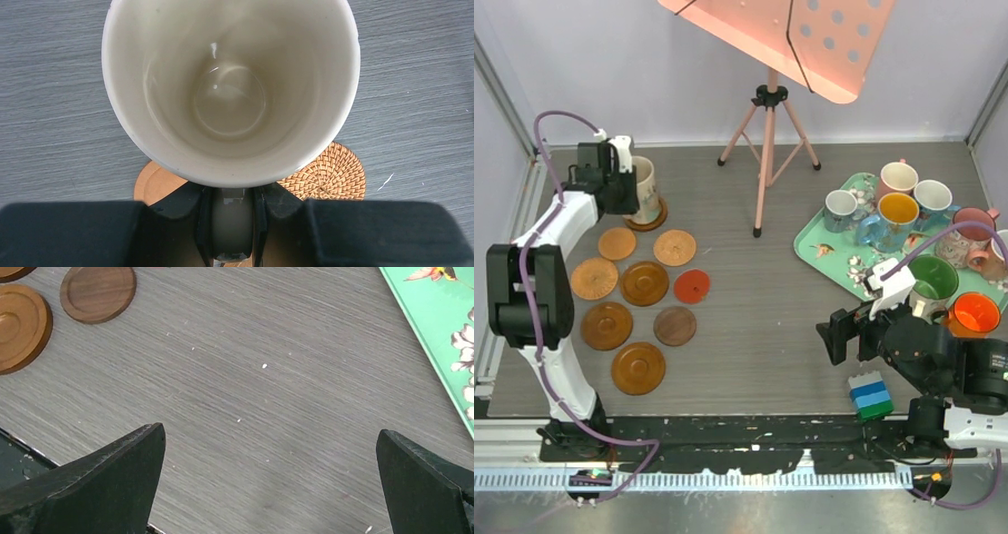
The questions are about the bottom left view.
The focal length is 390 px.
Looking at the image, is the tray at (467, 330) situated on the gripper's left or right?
Right for the tray at (467, 330).

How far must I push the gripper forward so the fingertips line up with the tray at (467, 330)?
Still 0.215 metres.

